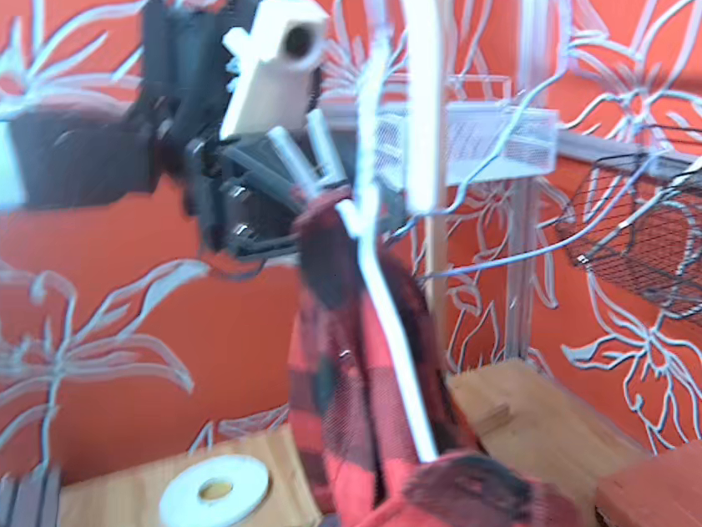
Query: Checking: how far is the spot at (101, 337) from my camera right now (cm)?
Result: 82.6 centimeters from the camera.
Query: Which of these is closer to the viewer: the spot at (604, 78) or the spot at (260, 250)?
Result: Pretty sure it's the spot at (260, 250).
Query: Give me the depth of the spot at (119, 455). (in cm)
Result: Around 87.7 centimeters.
Query: Q: distance between the spot at (101, 337) and the spot at (604, 78) (cm)?
Result: Approximately 75.8 centimeters.
Query: What's the z-distance of the spot at (540, 237) from the camera (cm)?
Result: It's about 96.0 centimeters away.
Query: I want to know how far the spot at (260, 250) is from the spot at (119, 455). (in cm)
Result: 64.0 centimeters or so.
Query: From where this photo was taken, how far away is the spot at (330, 371) (cm)?
Result: Depth: 27.5 centimeters.
Query: What depth does the camera see the spot at (449, 69) at (cm)?
Result: It's roughly 87.4 centimeters from the lens.
